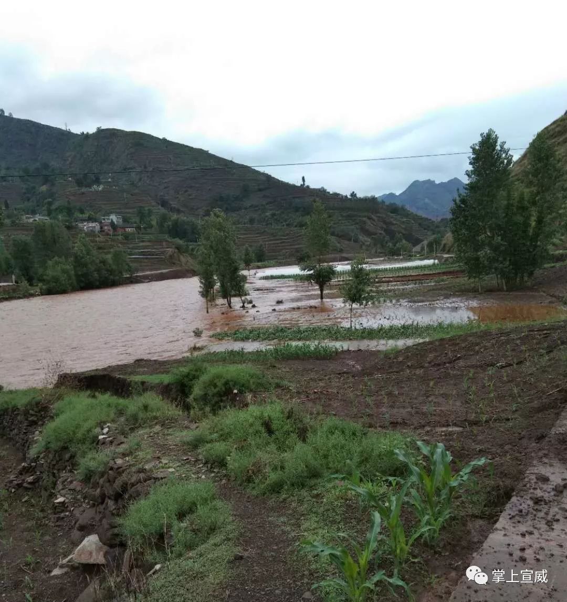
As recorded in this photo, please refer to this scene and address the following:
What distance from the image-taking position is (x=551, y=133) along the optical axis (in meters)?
55.0

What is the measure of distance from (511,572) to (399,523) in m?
0.72

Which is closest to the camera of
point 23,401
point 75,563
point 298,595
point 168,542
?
point 298,595

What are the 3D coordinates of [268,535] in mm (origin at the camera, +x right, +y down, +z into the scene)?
(-139, 2096, 3875)

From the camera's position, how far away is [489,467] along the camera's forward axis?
4.27 m

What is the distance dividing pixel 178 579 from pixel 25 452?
26.7 feet

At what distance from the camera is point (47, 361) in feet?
63.7

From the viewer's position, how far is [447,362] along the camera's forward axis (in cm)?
1083

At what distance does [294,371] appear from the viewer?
12.1 metres

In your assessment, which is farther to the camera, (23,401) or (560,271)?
(560,271)

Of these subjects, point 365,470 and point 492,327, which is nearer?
point 365,470

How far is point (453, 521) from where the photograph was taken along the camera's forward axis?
3494 mm

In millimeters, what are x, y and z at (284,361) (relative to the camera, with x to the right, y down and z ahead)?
(26, 1981, 14156)

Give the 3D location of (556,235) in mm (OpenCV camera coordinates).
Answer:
(18501, -4469, 29391)

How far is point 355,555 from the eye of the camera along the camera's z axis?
10.9ft

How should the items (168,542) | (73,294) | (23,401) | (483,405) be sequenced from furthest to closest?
(73,294) > (23,401) > (483,405) > (168,542)

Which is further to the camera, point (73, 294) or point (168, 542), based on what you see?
point (73, 294)

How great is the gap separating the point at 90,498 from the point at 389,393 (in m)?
5.51

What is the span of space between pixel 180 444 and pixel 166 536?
8.05 feet

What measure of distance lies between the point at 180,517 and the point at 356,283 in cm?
1679

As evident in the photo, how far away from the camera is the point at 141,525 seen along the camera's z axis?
457 cm

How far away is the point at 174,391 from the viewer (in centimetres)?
1016

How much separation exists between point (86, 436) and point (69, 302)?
43011 millimetres
